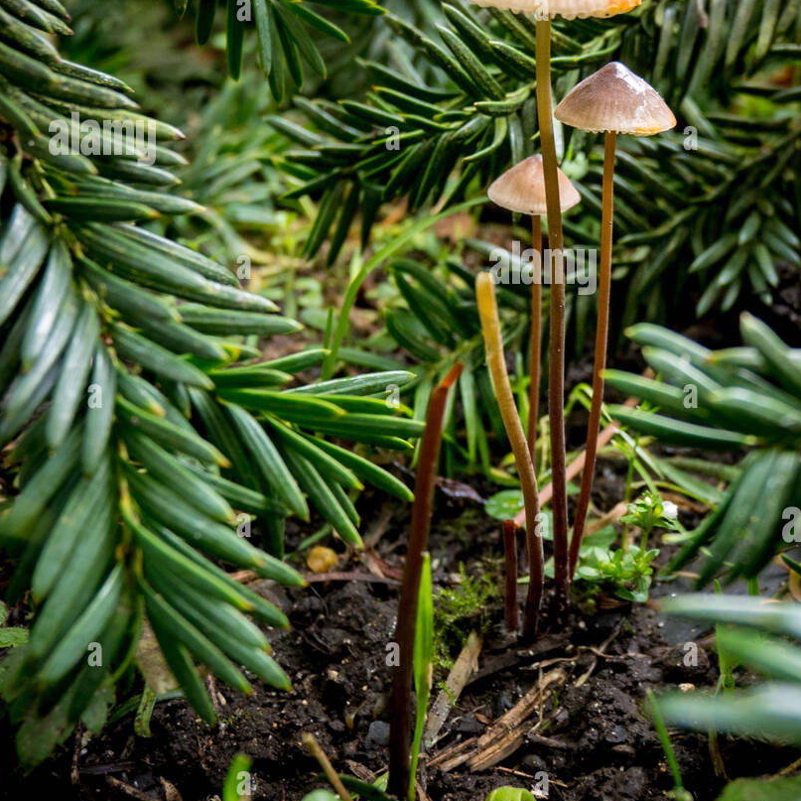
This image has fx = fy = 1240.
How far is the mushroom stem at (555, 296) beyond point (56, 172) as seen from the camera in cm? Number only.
3.3
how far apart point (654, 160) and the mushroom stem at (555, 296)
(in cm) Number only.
5.8
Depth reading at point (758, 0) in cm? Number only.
17.6
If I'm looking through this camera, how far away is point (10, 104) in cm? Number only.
11.0
